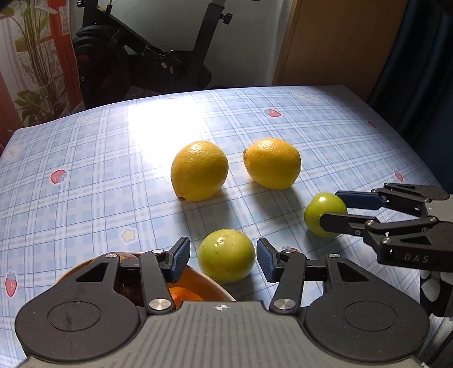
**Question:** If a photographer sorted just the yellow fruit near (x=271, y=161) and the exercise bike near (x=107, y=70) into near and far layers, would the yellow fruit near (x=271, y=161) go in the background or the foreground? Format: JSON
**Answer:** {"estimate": "the foreground"}

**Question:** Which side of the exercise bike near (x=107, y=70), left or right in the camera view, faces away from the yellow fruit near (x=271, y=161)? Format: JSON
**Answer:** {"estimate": "left"}

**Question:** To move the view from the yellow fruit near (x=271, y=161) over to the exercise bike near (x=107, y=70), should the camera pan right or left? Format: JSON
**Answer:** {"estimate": "left"}

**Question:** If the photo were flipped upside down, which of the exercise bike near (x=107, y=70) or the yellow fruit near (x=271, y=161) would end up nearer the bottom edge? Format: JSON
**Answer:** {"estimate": "the exercise bike"}

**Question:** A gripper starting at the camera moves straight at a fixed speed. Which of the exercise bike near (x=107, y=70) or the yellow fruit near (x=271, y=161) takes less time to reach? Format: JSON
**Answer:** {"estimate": "the yellow fruit"}

